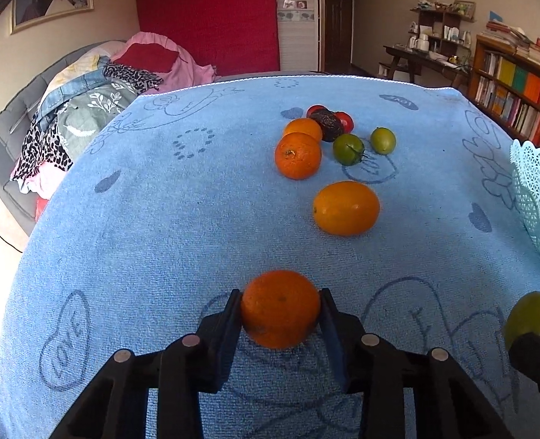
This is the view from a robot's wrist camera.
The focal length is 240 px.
(1) Order the surface at (x=418, y=163) and the surface at (x=273, y=307) by distance to the camera: which is closest? Format: JSON
Solution: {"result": "surface at (x=273, y=307)"}
(2) ok so the surface at (x=339, y=348) and the surface at (x=336, y=39), which one is further away from the camera in this shot
Format: JSON
Solution: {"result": "surface at (x=336, y=39)"}
(3) Which one is farther, camera-wise: the surface at (x=307, y=137) or the surface at (x=263, y=33)? Format: JSON
Solution: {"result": "surface at (x=263, y=33)"}
